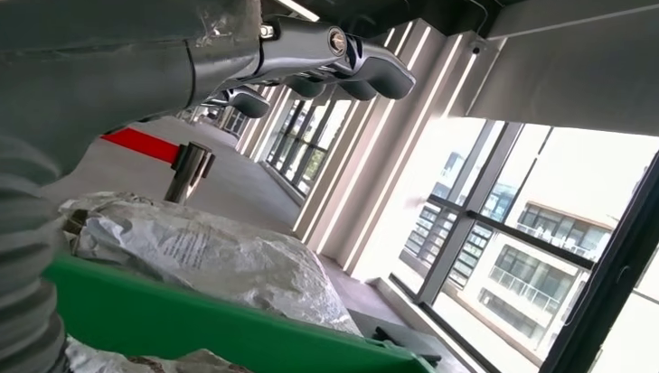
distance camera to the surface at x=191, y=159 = 96.3 cm
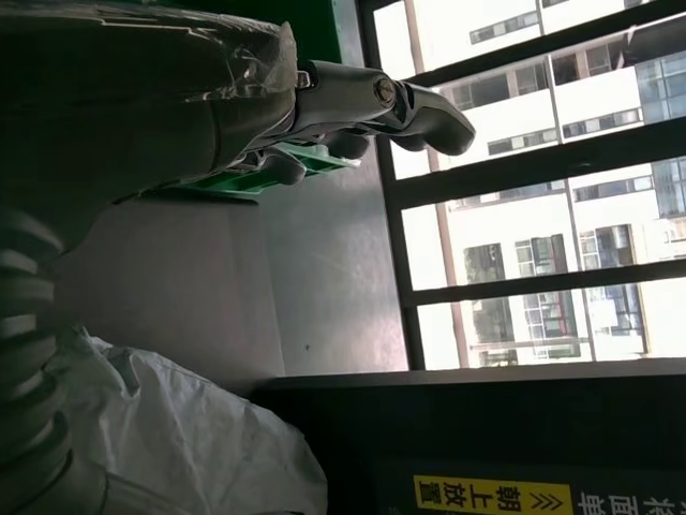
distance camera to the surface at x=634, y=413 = 24.1 cm
